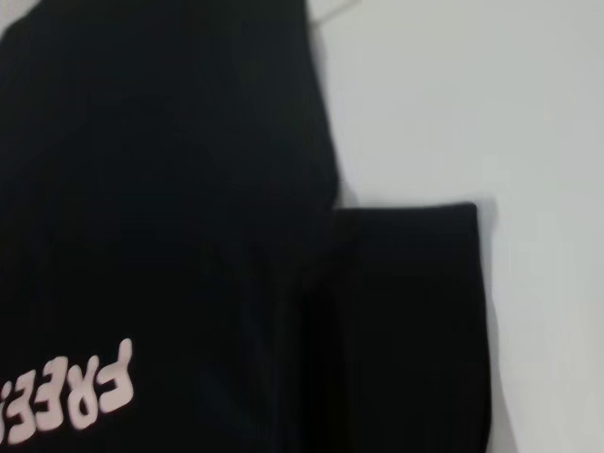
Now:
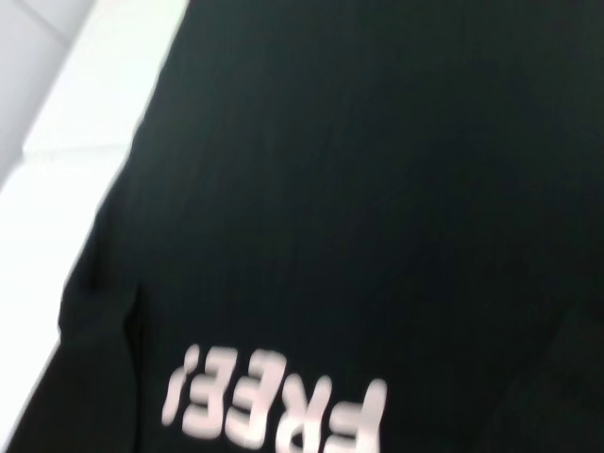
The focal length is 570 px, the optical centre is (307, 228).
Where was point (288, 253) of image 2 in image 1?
[51, 275]
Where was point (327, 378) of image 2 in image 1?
[95, 356]
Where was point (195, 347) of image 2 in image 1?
[8, 383]
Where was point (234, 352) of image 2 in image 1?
[33, 372]
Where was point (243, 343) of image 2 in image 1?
[37, 362]
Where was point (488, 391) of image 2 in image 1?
[182, 306]
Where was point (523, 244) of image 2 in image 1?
[185, 196]
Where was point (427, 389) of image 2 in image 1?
[150, 325]
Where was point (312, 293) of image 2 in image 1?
[72, 297]
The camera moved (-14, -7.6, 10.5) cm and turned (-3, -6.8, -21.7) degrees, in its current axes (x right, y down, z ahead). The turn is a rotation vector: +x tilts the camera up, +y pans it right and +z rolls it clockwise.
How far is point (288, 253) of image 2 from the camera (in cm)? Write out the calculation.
Same point in image 1: (51, 275)
Lens distortion: small
Corrected for the turn = (51, 275) rotated by (3, 6.8, 21.7) degrees = (133, 163)
Parallax in x = 133 - 288 = -155 px
Pixels from centre = 133 - 307 = -174 px
Depth = (focal length * move right - pixels from centre * move ahead) / parallax = (570 * (-14) - (-174) * 10.5) / (-155) = (-7980 - (-1827)) / (-155) = -6153 / (-155) = 39.7 cm
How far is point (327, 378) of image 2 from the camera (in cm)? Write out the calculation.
Same point in image 1: (95, 356)
Lens distortion: small
Corrected for the turn = (95, 356) rotated by (3, 6.8, 21.7) degrees = (144, 250)
Parallax in x = 144 - 327 = -183 px
Pixels from centre = 144 - 307 = -163 px
Depth = (focal length * move right - pixels from centre * move ahead) / parallax = (570 * (-14) - (-163) * 10.5) / (-183) = (-7980 - (-1711.5)) / (-183) = -6268.5 / (-183) = 34.3 cm
